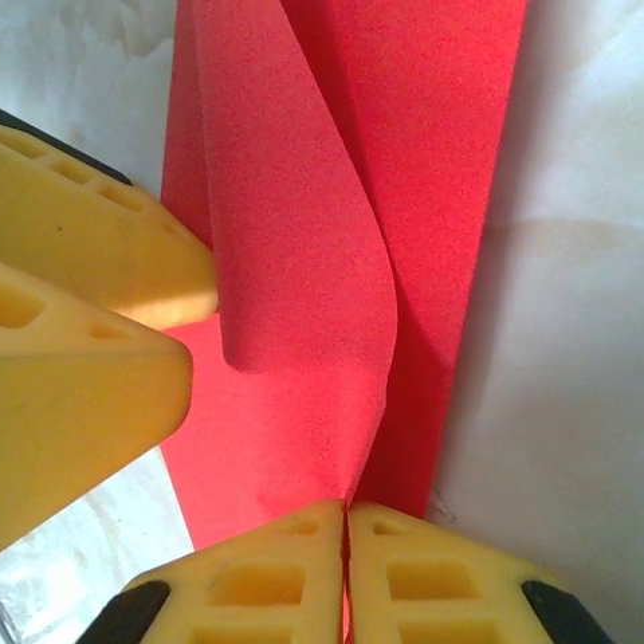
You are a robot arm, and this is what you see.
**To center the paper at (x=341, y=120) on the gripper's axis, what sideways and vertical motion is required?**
Left by 1 mm and up by 65 mm.

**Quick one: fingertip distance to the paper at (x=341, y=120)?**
Approximately 72 mm.

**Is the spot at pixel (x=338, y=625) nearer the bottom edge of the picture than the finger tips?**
Yes.

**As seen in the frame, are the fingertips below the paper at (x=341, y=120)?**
Yes.

